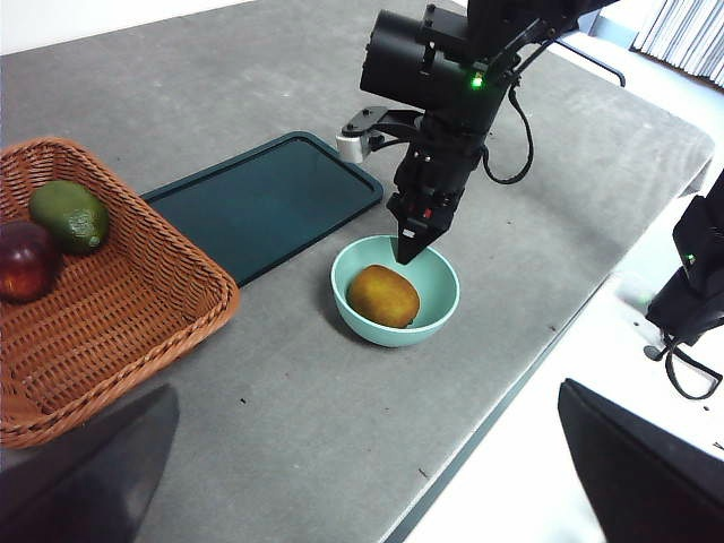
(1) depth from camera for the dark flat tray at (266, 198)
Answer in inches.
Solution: In this image, the depth of the dark flat tray at (266, 198) is roughly 23.4 in.
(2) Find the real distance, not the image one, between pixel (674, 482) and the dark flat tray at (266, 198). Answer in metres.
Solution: The vector from pixel (674, 482) to the dark flat tray at (266, 198) has a length of 0.553 m.
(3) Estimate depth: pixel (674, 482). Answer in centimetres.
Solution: The camera sees pixel (674, 482) at a depth of 8.2 cm.
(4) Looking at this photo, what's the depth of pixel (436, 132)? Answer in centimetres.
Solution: The estimated depth of pixel (436, 132) from the camera is 41.1 cm.
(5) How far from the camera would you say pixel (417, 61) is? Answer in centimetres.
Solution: Pixel (417, 61) sits 37.2 cm from the camera.
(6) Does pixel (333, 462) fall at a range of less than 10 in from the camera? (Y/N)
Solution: N
